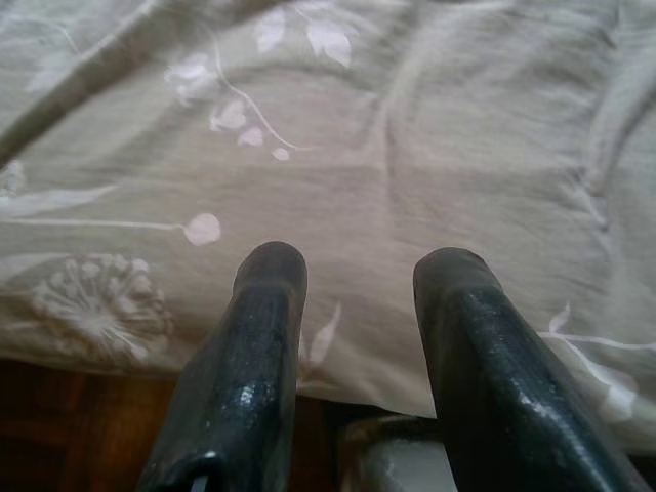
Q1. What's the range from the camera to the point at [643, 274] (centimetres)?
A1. 26 centimetres

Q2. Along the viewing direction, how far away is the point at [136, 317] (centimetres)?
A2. 26 centimetres

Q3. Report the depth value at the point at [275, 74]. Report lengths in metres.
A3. 0.28 metres

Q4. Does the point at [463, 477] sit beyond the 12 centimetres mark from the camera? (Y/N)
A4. N

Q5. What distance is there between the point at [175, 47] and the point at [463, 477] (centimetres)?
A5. 30 centimetres

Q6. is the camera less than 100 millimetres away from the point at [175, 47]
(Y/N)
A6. N

